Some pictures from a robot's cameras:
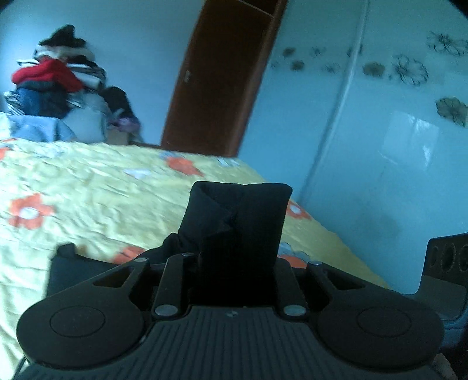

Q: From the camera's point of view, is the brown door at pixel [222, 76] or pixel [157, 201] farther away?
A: the brown door at pixel [222, 76]
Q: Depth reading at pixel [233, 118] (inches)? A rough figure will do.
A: roughly 101 inches
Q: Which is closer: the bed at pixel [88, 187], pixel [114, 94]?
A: the bed at pixel [88, 187]
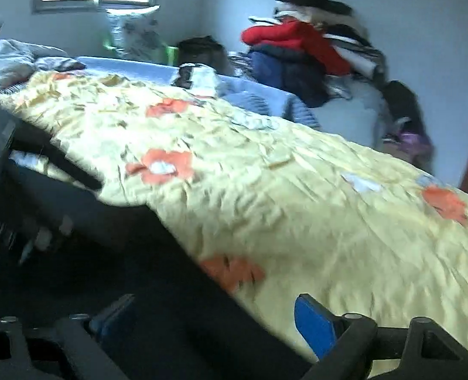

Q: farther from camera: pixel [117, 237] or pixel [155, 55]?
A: pixel [155, 55]
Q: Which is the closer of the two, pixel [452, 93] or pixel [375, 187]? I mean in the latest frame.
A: pixel [375, 187]
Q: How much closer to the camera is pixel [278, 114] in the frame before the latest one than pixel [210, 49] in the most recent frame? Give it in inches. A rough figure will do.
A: 61 inches
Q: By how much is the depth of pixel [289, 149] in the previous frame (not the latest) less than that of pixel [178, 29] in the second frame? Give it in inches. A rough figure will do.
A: 65 inches
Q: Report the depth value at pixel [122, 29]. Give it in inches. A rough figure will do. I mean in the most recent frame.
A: roughly 83 inches
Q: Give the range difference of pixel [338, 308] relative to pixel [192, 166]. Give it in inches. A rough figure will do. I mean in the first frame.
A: roughly -22 inches
